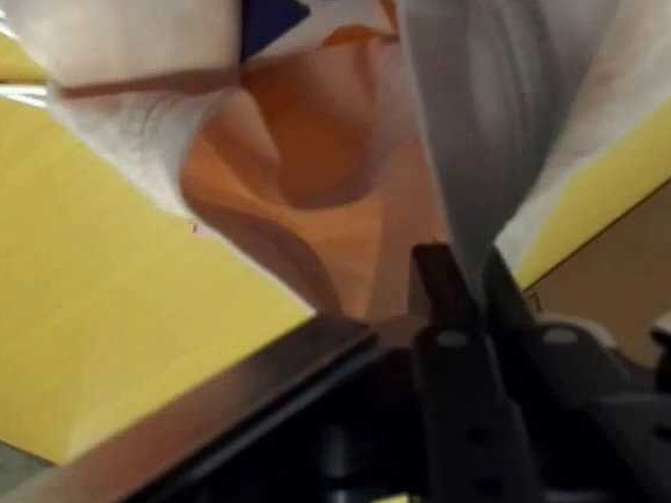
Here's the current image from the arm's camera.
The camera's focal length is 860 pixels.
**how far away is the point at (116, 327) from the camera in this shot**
Close to 0.662 m.

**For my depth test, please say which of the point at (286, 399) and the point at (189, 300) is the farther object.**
I'd go with the point at (189, 300).

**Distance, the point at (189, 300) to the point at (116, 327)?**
Roughly 0.066 m in a straight line.

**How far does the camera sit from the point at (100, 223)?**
0.572 m or so.

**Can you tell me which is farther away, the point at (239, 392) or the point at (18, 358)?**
I'd go with the point at (18, 358).

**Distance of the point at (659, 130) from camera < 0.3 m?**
Nope

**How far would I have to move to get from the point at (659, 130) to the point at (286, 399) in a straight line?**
About 0.501 m.

